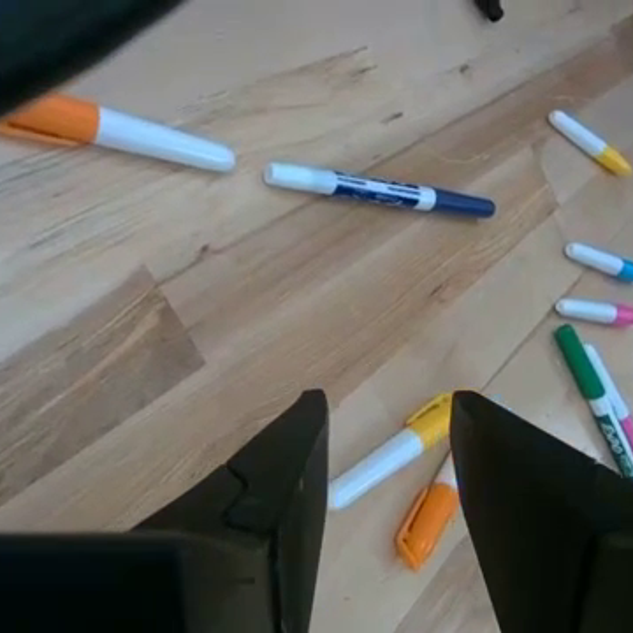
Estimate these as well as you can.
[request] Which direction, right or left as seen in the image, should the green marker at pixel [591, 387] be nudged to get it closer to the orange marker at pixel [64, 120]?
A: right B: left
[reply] B
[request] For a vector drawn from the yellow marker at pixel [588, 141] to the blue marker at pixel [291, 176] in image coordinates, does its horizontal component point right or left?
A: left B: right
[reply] A
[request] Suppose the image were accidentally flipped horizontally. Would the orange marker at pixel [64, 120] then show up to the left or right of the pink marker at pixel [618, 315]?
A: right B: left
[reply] A
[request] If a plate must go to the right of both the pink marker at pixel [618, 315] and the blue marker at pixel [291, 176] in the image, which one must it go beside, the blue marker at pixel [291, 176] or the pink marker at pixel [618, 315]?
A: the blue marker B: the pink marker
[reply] B
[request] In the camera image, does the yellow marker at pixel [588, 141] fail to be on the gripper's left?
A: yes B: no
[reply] A
